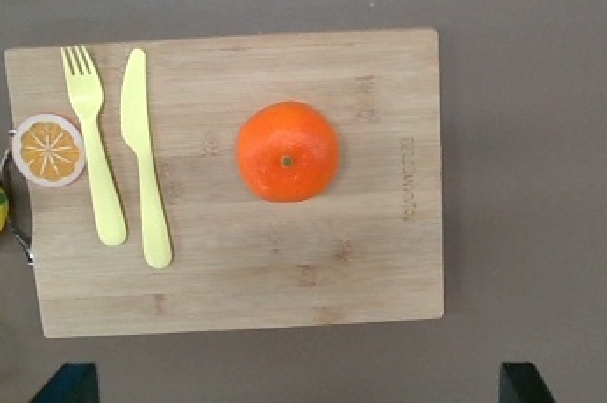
(1) The small round bright orange at [286, 144] — how much sideways and how much up or down to line up, in metres? Leave out the unit. Use signs: + is right and up.
Solution: (-0.030, +0.019)
(2) Which way is the bamboo cutting board at [348, 254] from the fingertips, left or right, and how far, in metres? Leave out the unit. Positive means right.
Solution: +0.013
(3) How far is it, along the gripper's heading, from the fingertips to the small round bright orange at [286, 144], in metres? Leave out the unit.
Solution: 0.312
(4) Advance the TCP 0.92 meters along its approach direction: would it remain short of the bamboo cutting board at [348, 254]?
Solution: no
